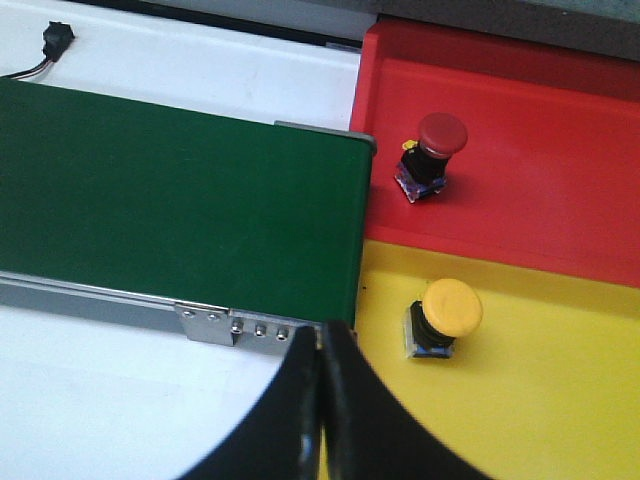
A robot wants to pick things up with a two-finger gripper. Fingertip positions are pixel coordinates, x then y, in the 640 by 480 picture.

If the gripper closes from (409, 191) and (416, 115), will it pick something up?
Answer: Yes

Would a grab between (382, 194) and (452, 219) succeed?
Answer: No

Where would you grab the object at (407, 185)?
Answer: [[398, 143], [467, 171]]

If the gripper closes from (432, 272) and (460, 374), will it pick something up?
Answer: Yes

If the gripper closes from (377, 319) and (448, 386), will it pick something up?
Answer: No

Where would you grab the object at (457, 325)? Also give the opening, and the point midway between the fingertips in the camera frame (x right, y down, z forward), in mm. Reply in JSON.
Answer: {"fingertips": [[405, 291], [475, 353]], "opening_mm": 60, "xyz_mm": [83, 63, 336]}

